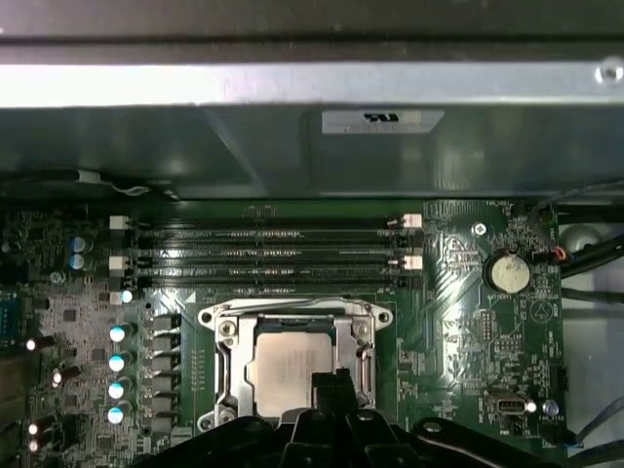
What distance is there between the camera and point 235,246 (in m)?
0.207

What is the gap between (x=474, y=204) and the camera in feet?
0.685

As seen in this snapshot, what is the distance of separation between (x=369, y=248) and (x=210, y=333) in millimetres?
96

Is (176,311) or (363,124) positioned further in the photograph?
(176,311)

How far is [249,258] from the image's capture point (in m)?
0.206

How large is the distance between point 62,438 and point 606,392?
0.965 feet

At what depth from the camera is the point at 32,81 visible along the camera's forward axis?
0.061 metres

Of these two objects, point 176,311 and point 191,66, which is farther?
point 176,311

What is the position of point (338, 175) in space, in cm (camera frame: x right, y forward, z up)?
(1.2, 16.2, 2.6)

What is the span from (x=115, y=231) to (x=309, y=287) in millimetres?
103

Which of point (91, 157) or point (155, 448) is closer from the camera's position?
point (91, 157)

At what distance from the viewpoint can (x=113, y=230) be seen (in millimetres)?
197

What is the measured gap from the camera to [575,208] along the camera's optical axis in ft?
0.728

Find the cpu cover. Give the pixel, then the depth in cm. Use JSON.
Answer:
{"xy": [292, 317], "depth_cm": 19.9}

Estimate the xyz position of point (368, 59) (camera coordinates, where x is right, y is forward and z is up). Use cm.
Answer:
(0.9, 6.0, 2.8)

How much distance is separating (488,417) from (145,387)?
18.2 cm

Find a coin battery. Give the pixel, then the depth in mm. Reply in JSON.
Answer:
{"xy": [507, 274], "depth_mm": 201}

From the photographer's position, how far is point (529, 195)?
0.198 m

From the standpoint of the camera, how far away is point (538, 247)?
8.15 inches
